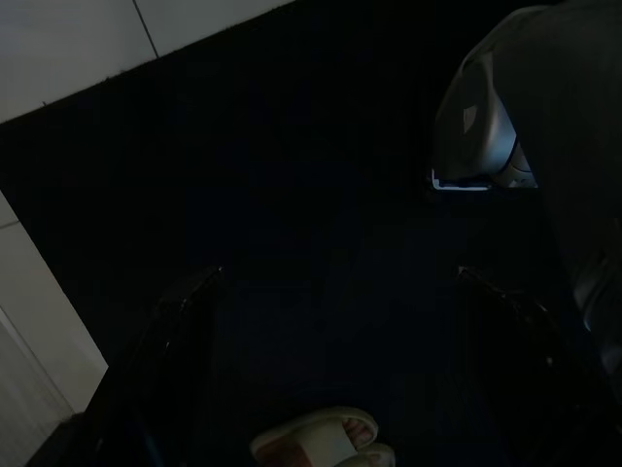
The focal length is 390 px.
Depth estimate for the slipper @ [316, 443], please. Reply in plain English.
Its depth is about 0.440 meters.
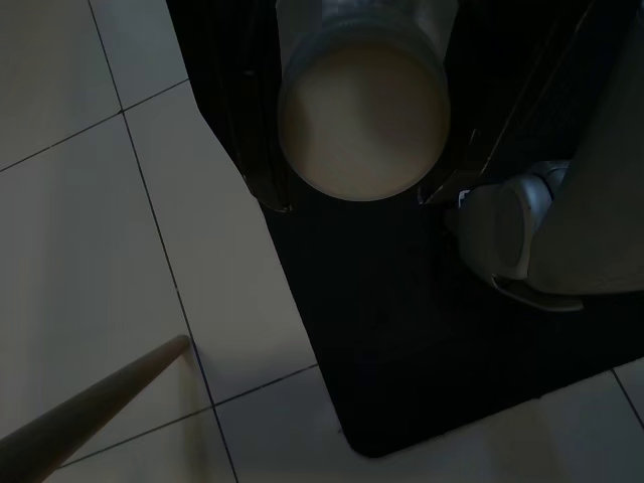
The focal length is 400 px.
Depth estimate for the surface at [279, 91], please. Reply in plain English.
Its depth is about 0.075 meters.
